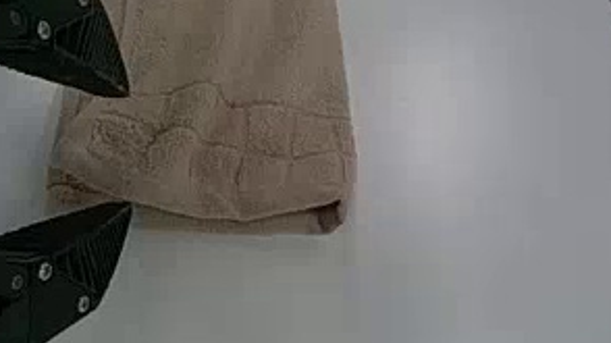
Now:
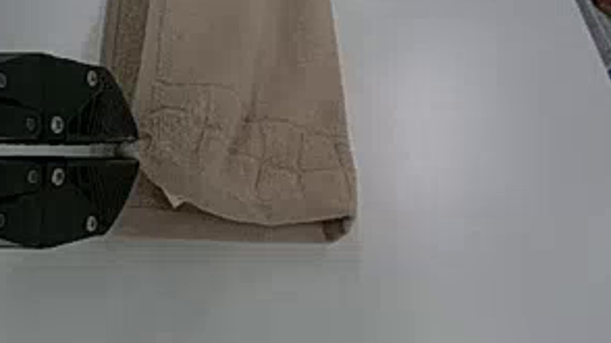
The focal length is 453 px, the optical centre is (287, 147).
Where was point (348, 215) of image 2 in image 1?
[340, 199]
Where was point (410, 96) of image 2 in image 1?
[415, 75]
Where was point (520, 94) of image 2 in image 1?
[536, 74]
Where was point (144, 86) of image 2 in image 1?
hidden
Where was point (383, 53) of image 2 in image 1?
[386, 29]
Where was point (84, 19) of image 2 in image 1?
out of view
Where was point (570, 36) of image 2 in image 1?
[590, 14]
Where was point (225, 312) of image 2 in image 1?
[203, 306]
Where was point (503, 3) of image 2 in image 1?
out of view
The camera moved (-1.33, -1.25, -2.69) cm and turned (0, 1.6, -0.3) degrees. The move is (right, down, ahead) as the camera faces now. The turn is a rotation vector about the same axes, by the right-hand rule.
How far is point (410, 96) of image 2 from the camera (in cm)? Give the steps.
In image 1: (415, 75)
Lens distortion: small
Corrected for the turn = (415, 75) rotated by (0, -1.6, 0.3) degrees = (402, 76)
Parallax in y = 76 − 96 = -20 px
Pixels from centre = 76 − 147 = -71 px
Depth = (focal length × move down − pixels from centre × move ahead) / parallax = (453 × (-1.25) − (-71) × (-2.69)) / (-20) = (-566.25 − 190.99) / (-20) = -757.24 / (-20) = 37.9 cm
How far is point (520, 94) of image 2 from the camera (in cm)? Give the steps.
In image 1: (536, 74)
Lens distortion: small
Corrected for the turn = (536, 74) rotated by (0, -1.6, 0.3) degrees = (520, 76)
Parallax in y = 76 − 94 = -18 px
Pixels from centre = 76 − 147 = -71 px
Depth = (focal length × move down − pixels from centre × move ahead) / parallax = (453 × (-1.25) − (-71) × (-2.69)) / (-18) = (-566.25 − 190.99) / (-18) = -757.24 / (-18) = 42.1 cm
